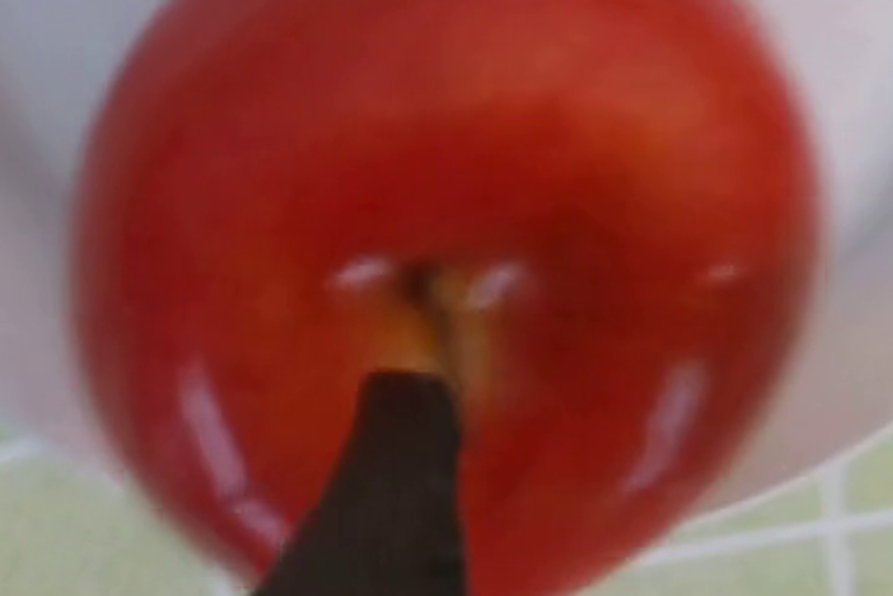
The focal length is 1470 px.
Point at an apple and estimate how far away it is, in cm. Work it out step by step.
Position in the image: (463, 127)
Endpoints: (83, 164), (807, 301)
Size in pixels = sqrt((807 - 83)^2 + (301 - 164)^2) = 737 px
Physical size ≈ 8.2 cm
Depth = focal length * physical size / size in pixels = 1470 * 8.2 / 737 = 16.4 cm
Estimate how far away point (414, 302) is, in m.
0.149
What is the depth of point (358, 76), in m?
0.151
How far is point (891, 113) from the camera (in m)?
0.205
